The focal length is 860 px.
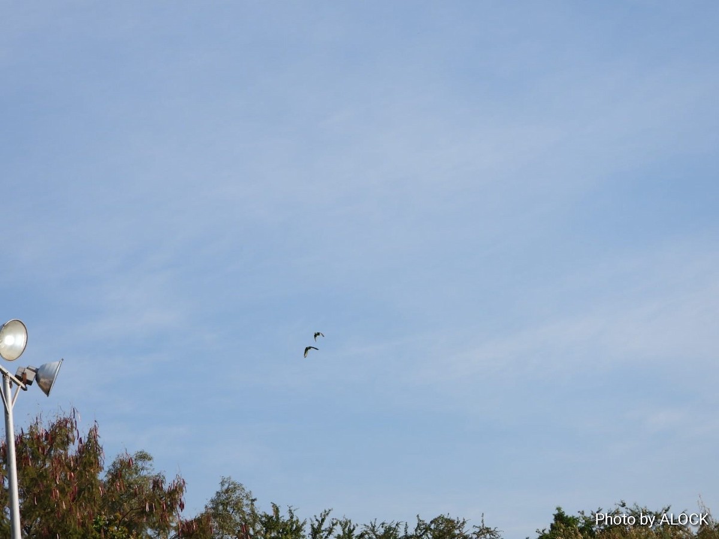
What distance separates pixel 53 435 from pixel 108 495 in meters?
4.86

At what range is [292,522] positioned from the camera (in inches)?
1777

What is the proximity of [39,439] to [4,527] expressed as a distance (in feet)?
16.3

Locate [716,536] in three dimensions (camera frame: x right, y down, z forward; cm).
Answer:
(927, 695, 2241)

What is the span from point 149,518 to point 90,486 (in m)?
3.78

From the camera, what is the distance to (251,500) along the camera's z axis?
6900cm

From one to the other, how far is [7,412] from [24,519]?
97.1 ft

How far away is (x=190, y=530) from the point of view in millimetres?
47812

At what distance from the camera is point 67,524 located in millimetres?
43312

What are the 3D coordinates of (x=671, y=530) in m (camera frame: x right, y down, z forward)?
(8.72, 7.30, 24.08)

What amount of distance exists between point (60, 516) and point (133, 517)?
449cm

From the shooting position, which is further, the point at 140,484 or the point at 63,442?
the point at 140,484

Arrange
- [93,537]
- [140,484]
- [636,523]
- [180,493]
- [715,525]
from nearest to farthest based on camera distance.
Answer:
[715,525]
[636,523]
[93,537]
[180,493]
[140,484]

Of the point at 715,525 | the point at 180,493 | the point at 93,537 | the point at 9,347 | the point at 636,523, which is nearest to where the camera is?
the point at 9,347

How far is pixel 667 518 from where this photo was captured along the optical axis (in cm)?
2745

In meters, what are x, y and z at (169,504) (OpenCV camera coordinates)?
(-10.80, 13.36, 48.97)

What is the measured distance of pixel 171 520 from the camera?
158ft

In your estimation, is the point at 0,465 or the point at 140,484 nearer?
the point at 0,465

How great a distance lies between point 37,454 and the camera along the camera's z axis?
4694cm

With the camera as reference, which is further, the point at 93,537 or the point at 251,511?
the point at 251,511

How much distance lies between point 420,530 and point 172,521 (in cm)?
1411

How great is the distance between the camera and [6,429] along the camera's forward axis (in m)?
18.2

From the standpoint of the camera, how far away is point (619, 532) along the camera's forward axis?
26.1m
